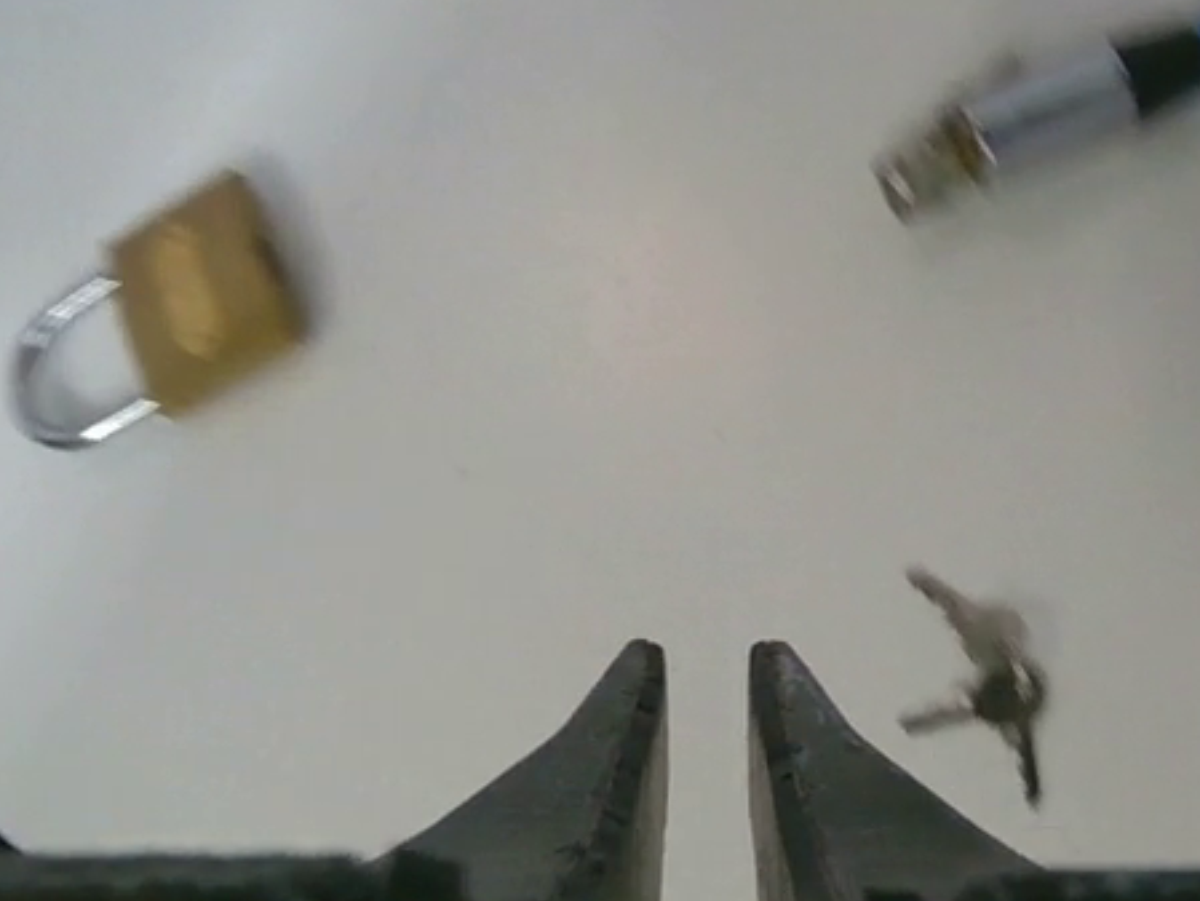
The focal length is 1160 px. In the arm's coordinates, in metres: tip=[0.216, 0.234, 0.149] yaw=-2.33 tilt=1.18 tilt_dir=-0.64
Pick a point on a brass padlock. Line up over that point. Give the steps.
Brass padlock: at (201, 287)
Spot straight below the gripper: (880, 755)
Error right in the picture ~ -0.195 m
Error up in the picture ~ 0.144 m
Picture right, in the arm's axes = (cos(yaw), sin(yaw)) = (cos(-2.33), sin(-2.33)) = (-0.688, -0.725)
Picture up, in the arm's axes = (-sin(yaw), cos(yaw)) = (0.725, -0.688)
Move = error right * picture right + error up * picture up = -0.195 * (-0.688, -0.725) + 0.144 * (0.725, -0.688) = (0.239, 0.042) m
New position = tip + move = (0.216, 0.234) + (0.239, 0.042) = (0.455, 0.276) m
Length of the move = sqrt(0.239**2 + 0.042**2) = 0.243 m
Lined up already (within 0.02 m)? 0.243 >= 0.02, so no
